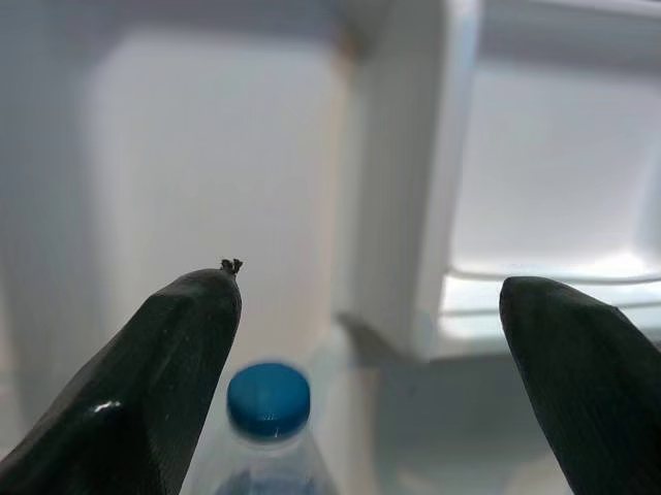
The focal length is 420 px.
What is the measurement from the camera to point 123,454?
5.8 cm

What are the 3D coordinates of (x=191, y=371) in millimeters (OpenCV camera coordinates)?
(-25, 22, 73)

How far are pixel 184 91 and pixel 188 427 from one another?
135 mm

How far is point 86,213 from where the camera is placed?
6.52 inches

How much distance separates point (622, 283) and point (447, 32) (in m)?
0.163

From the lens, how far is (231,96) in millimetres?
167

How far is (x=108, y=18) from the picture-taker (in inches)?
5.68

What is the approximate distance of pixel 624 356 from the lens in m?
0.064

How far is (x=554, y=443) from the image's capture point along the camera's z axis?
78 mm

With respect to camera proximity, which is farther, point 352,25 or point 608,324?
point 352,25

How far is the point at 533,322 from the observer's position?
0.086 meters

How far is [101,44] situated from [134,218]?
6.6 centimetres

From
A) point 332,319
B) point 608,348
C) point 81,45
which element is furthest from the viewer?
point 332,319

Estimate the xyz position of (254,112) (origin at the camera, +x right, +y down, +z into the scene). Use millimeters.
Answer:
(-33, -54, 171)

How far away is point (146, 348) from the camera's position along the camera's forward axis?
0.064 meters

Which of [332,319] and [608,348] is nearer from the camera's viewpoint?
[608,348]

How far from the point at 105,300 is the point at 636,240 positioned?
266 millimetres

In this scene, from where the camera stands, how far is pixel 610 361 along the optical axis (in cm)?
6.4

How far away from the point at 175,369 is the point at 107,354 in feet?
0.033

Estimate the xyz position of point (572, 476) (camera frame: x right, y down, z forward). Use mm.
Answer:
(41, 40, 72)

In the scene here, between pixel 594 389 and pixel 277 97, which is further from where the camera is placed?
pixel 277 97

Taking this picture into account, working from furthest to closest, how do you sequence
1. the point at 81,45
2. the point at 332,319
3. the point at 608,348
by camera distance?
the point at 332,319, the point at 81,45, the point at 608,348
